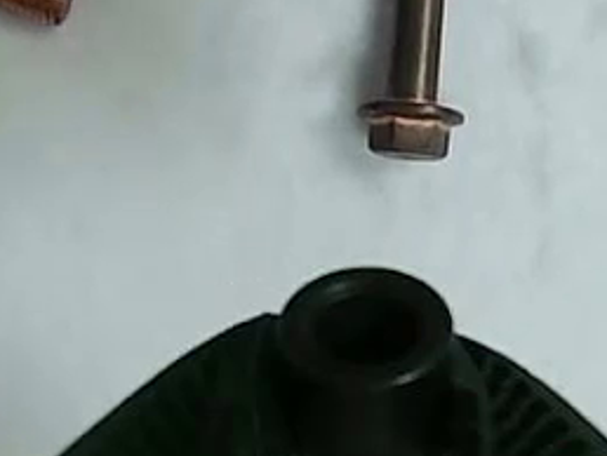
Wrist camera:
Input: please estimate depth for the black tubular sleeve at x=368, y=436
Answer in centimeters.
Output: 11.6 cm
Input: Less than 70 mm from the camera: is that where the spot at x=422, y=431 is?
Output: no
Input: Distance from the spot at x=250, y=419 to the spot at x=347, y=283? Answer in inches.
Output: 0.8 in
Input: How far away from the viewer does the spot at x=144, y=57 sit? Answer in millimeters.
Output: 212 mm
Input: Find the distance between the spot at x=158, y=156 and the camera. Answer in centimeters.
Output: 21.3 cm
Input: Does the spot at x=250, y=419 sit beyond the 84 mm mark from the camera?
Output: yes
